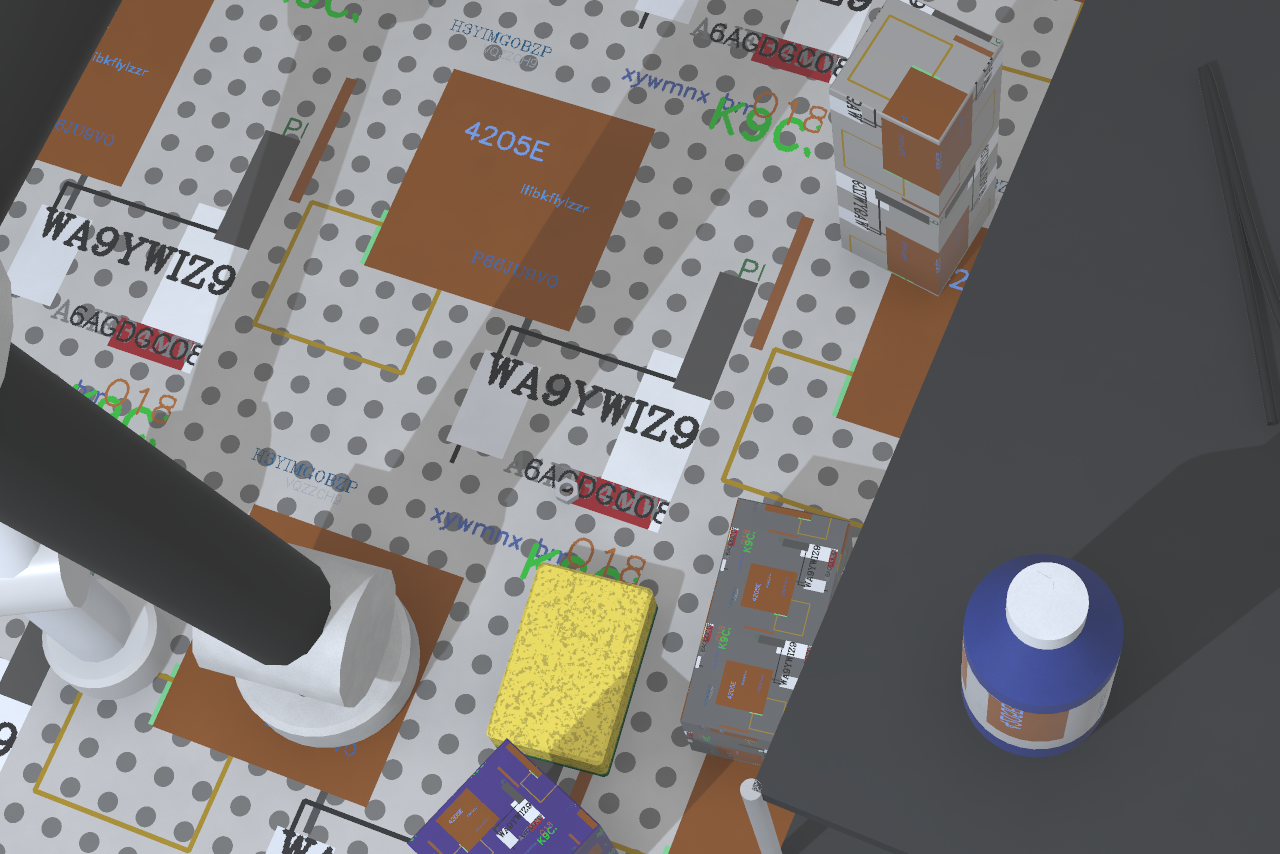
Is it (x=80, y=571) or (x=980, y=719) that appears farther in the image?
(x=80, y=571)

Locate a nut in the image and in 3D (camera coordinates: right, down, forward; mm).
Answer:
[567, 484], at (-43, 34, 1425)

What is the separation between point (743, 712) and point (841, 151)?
313mm

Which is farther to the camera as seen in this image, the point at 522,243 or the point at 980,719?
the point at 522,243

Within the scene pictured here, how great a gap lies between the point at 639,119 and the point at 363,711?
413mm

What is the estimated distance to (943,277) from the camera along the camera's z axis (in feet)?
4.693

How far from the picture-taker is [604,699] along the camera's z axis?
134.7cm

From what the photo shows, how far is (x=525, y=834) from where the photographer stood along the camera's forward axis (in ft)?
4.023

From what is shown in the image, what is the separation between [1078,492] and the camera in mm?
1037

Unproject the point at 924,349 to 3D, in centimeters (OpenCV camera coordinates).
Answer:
(16.8, -4.6, 143.4)

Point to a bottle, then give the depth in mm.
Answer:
(1039, 654), 905 mm

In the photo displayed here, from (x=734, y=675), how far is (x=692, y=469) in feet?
0.534

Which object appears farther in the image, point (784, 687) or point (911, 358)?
point (911, 358)

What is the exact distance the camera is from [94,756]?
4.602 ft

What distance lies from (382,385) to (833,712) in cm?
52.9

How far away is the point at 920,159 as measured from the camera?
4.233ft

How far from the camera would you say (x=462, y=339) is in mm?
1470

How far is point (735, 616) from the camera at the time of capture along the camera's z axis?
4.317 ft

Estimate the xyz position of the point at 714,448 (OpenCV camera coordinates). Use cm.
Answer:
(4.4, 1.3, 142.7)
